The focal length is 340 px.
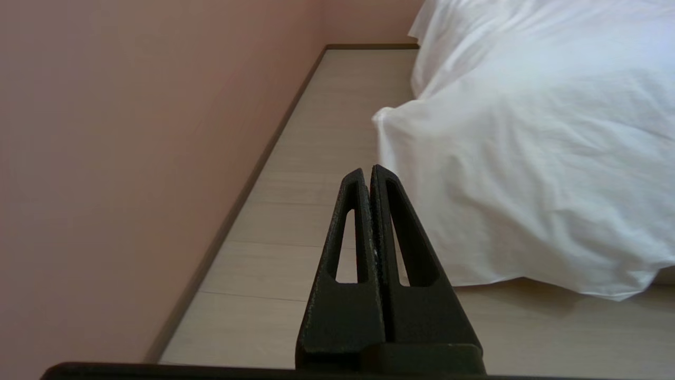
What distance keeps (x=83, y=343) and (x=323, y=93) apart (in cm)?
175.2

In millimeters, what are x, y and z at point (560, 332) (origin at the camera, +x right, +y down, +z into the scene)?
(522, 326, 806)

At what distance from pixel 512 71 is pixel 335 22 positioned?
237.9cm

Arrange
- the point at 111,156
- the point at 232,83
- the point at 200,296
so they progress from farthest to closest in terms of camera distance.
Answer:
the point at 232,83, the point at 200,296, the point at 111,156

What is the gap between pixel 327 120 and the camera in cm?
177.1

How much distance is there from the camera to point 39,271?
0.506 meters

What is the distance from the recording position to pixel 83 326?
23.13 inches

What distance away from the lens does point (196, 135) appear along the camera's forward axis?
3.013ft

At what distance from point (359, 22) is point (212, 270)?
2.351 meters

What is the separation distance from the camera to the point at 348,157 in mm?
1464

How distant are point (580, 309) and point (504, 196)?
1.461 feet

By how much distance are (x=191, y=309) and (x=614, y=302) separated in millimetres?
1080

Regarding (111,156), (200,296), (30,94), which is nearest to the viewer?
(30,94)

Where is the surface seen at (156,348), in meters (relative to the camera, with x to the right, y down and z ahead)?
(-0.422, 0.355, 0.787)

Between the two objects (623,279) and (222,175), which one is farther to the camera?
(222,175)

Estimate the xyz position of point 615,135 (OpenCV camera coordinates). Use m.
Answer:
(0.475, -0.101, 0.588)

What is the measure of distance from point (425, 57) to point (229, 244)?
826mm

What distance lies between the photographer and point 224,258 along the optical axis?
40.65 inches

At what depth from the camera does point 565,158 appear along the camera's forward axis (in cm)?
61.2

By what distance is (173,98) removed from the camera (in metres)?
0.811

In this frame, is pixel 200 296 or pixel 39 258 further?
pixel 200 296

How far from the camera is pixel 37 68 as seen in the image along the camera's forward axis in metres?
0.488

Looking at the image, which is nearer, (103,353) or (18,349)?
(18,349)
